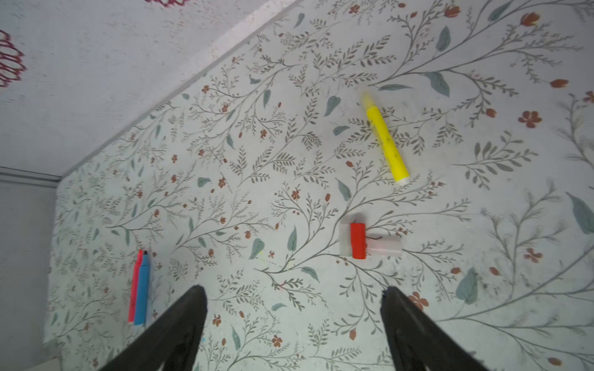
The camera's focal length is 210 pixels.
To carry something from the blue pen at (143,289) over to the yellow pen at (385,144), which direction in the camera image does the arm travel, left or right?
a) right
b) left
a)
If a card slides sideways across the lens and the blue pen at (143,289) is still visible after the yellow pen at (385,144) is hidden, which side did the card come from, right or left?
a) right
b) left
a)
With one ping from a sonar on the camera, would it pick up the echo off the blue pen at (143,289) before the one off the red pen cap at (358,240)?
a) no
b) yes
a)
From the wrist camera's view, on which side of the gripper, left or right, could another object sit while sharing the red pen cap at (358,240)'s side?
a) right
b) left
a)
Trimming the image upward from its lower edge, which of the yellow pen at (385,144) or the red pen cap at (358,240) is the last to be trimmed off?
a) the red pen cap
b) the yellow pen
b)
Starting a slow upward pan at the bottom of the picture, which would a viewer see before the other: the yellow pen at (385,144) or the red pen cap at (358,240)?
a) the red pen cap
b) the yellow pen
a)
